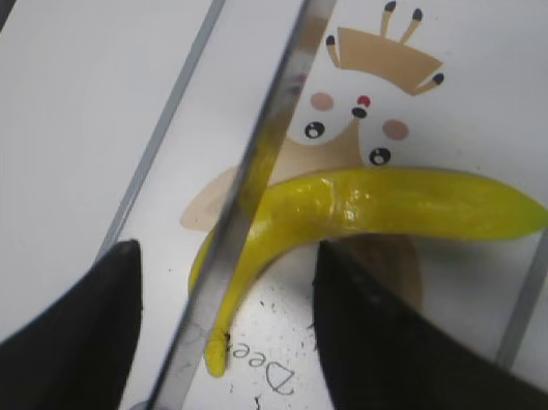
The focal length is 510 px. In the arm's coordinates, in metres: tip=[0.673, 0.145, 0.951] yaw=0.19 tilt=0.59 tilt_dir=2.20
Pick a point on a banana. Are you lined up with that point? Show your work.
Banana: at (342, 203)
Spot straight below the gripper: (308, 255)
Offset right in the picture: about 0.021 m
Offset up in the picture: about 0.028 m
Picture right, in the arm's axes = (cos(yaw), sin(yaw)) = (cos(0.19), sin(0.19)) = (0.982, 0.189)
Picture up, in the arm's axes = (-sin(yaw), cos(yaw)) = (-0.189, 0.982)
Move = offset right * picture right + offset up * picture up = 0.021 * (0.982, 0.189) + 0.028 * (-0.189, 0.982) = (0.015, 0.031) m
New position = tip + move = (0.673, 0.145) + (0.015, 0.031) = (0.688, 0.176) m
Distance to move = sqrt(0.015^2 + 0.031^2) = 0.034 m
Lined up (within 0.02 m)? 0.034 >= 0.02, so no
